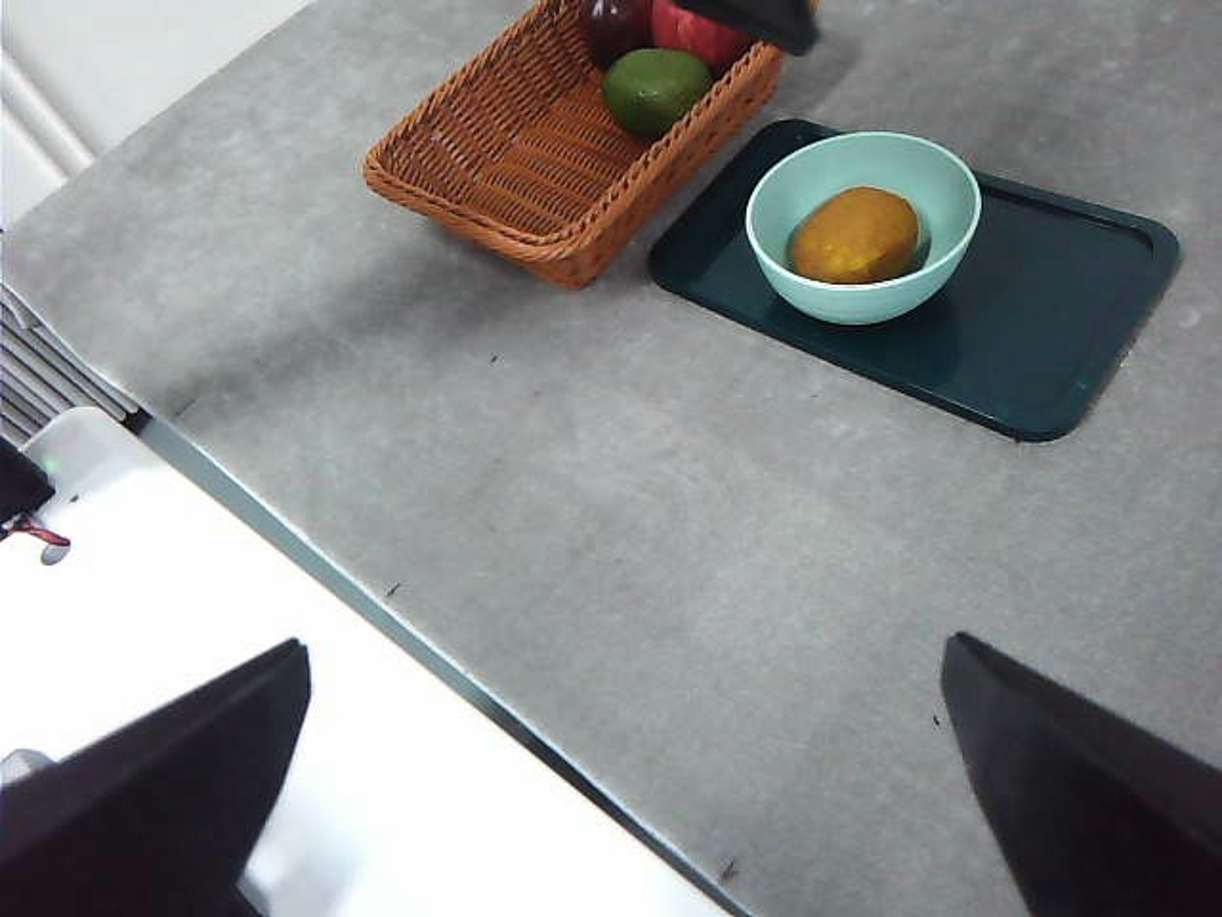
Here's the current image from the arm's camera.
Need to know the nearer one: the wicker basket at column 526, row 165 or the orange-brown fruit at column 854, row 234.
The orange-brown fruit
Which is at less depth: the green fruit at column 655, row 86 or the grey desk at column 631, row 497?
The grey desk
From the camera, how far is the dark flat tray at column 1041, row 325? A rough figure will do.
18 inches
